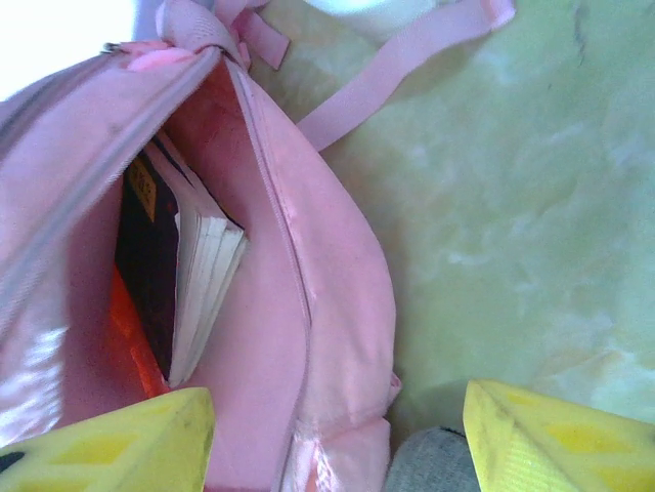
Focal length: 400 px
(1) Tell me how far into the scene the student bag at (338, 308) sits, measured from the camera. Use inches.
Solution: 7.4 in
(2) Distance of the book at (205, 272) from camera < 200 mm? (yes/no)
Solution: No
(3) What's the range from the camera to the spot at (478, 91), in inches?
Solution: 7.7 in
